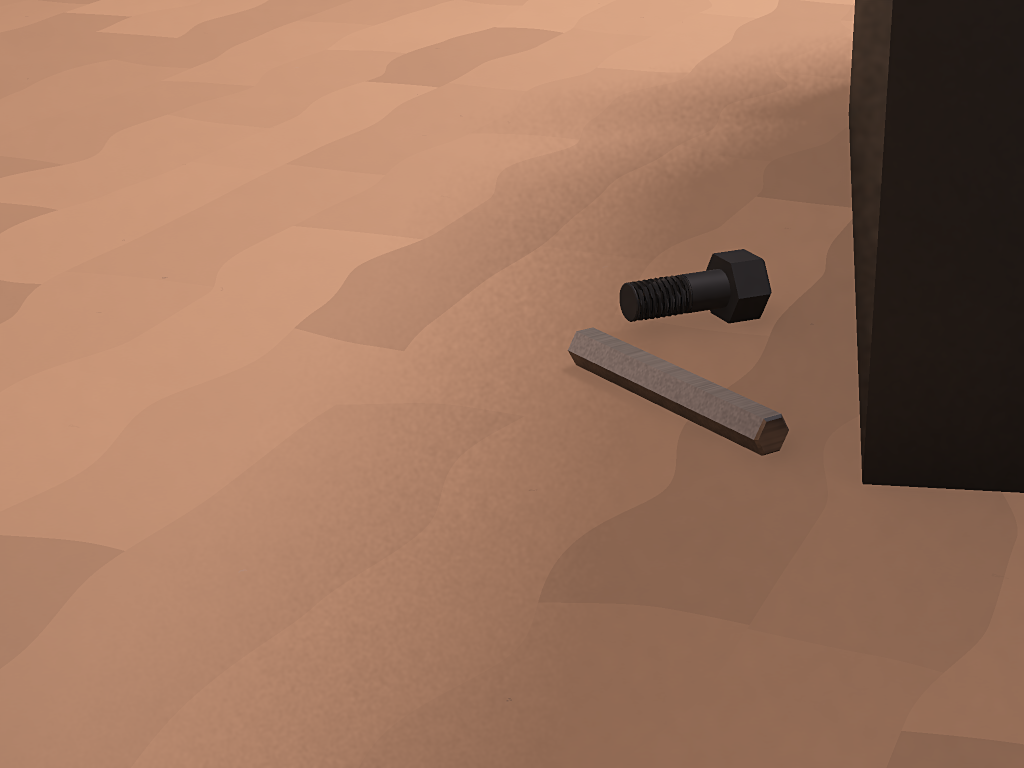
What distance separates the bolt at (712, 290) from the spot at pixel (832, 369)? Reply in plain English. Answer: The bolt at (712, 290) and the spot at pixel (832, 369) are 0.032 m apart.
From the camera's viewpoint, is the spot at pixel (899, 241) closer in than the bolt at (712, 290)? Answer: yes
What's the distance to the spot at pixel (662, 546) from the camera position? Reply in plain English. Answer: In this image, the depth of the spot at pixel (662, 546) is roughly 0.301 m.
